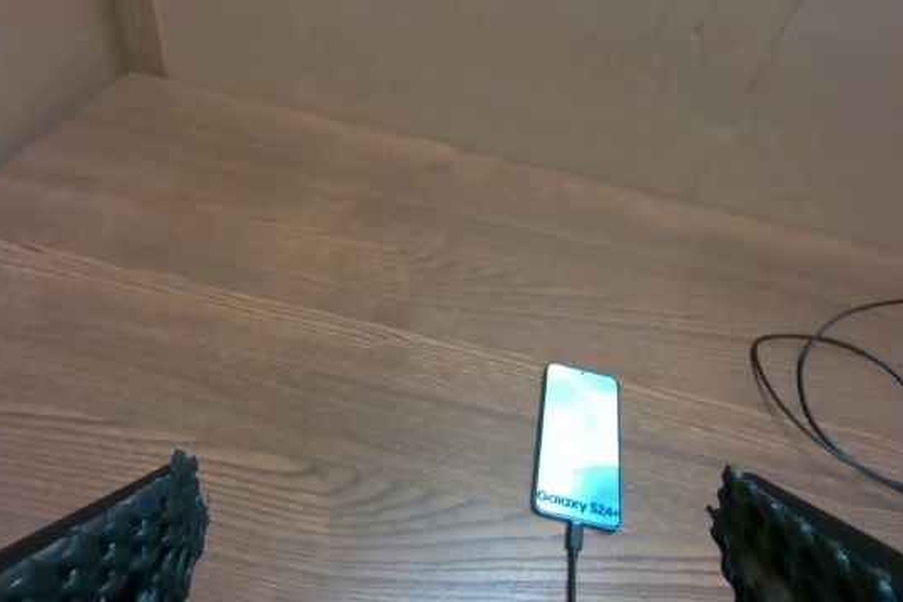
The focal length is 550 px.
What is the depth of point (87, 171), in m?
0.63
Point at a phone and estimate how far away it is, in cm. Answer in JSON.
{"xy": [576, 470], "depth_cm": 47.4}
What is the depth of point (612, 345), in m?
0.59
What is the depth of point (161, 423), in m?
0.44
